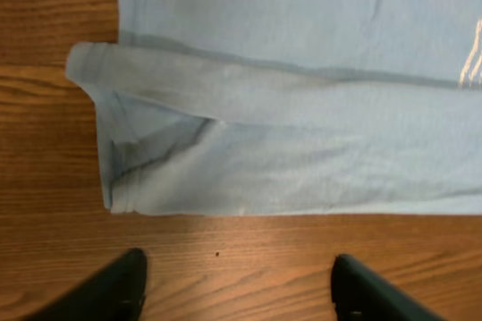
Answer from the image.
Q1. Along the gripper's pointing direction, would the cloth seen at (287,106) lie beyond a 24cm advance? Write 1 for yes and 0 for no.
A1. 0

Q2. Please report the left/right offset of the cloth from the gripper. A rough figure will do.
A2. 3cm to the right.

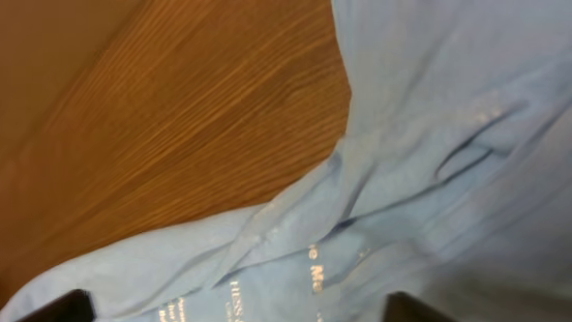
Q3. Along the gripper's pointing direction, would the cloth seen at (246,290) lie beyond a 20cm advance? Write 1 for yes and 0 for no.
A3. 0

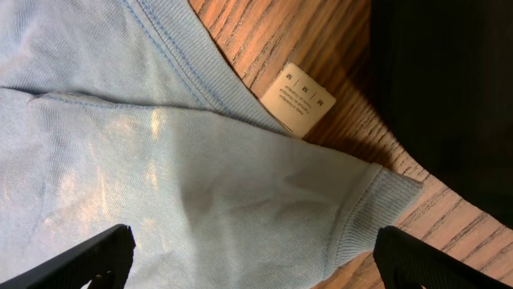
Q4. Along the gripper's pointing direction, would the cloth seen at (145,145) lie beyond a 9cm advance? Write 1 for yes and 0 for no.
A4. 0

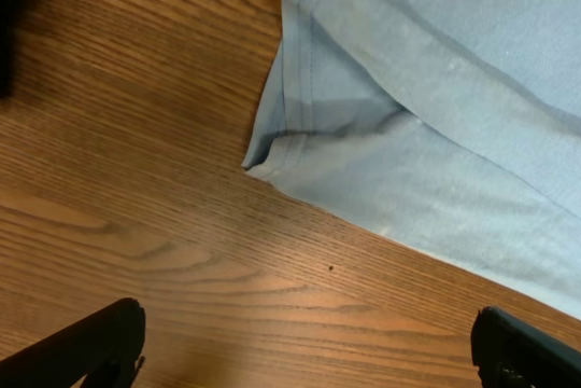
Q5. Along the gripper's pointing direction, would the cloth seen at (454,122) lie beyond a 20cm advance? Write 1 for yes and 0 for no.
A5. 0

